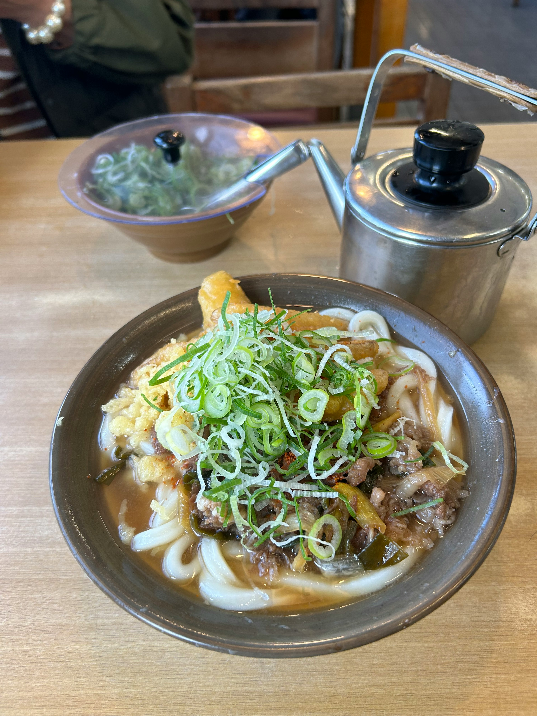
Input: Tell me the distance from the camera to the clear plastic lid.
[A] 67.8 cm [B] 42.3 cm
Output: B
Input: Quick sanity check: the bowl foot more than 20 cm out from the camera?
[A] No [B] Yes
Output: B
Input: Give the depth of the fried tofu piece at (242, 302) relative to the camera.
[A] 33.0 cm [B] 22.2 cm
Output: A
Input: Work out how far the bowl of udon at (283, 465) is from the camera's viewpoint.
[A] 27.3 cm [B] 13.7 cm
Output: A
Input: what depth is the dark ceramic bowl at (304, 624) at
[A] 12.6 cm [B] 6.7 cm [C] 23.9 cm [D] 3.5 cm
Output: C
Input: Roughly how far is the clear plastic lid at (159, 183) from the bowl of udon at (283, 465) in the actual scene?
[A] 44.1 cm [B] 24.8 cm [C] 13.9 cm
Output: B
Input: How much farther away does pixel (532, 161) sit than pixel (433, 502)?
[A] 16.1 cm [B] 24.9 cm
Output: B
